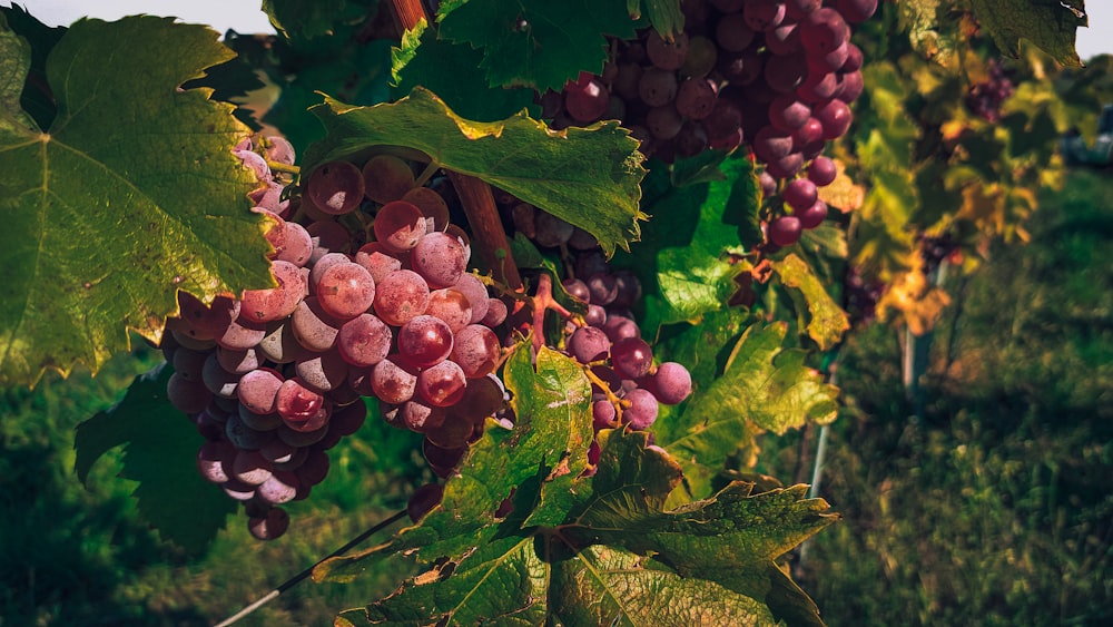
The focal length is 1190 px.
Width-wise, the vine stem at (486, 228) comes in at 1.1cm.
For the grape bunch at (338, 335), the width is 11.7cm.
